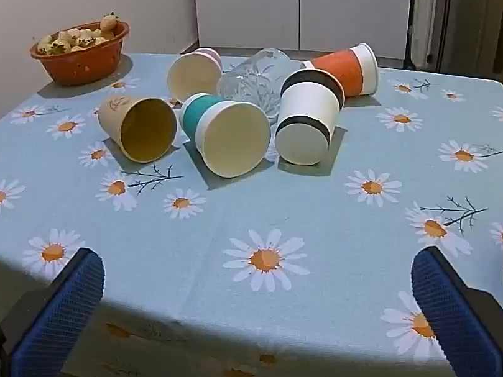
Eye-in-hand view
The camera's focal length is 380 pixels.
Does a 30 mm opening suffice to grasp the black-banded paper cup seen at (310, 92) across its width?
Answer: no
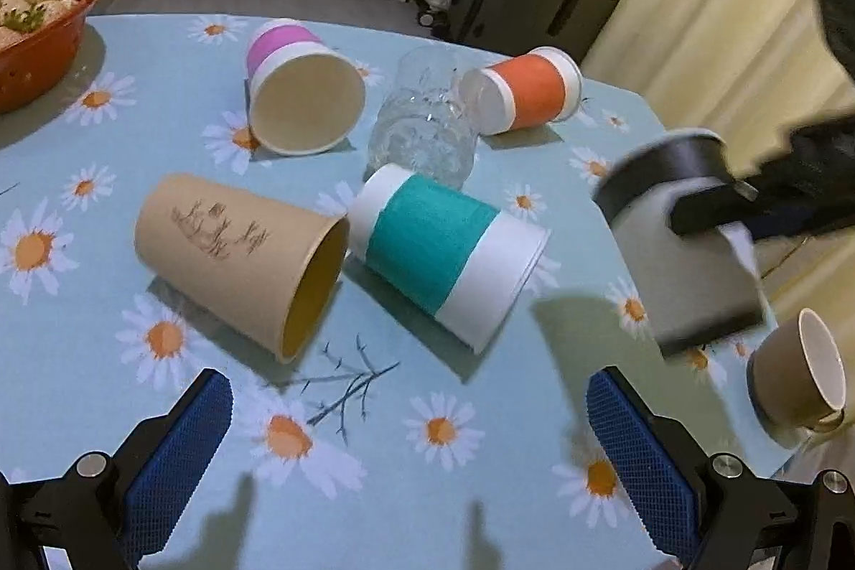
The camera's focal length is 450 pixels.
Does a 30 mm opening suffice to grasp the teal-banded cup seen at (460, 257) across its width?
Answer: no
